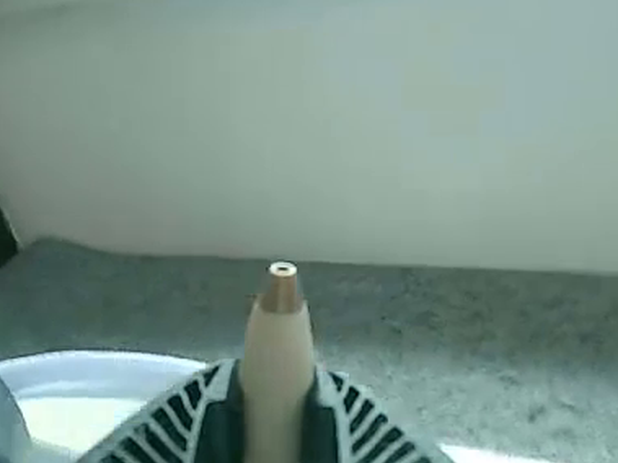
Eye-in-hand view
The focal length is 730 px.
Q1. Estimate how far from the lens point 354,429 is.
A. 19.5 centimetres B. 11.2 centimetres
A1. B

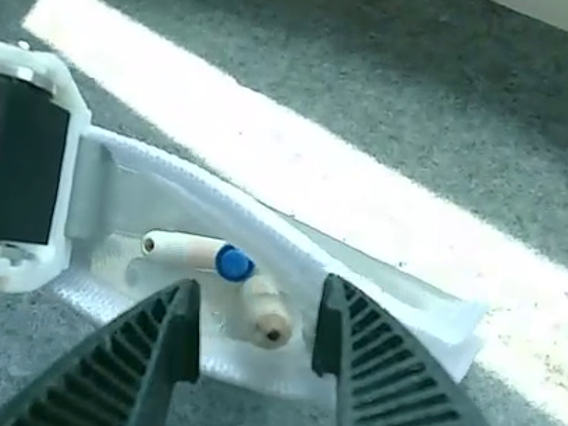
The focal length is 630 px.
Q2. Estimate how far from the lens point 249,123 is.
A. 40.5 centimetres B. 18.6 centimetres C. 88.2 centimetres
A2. A

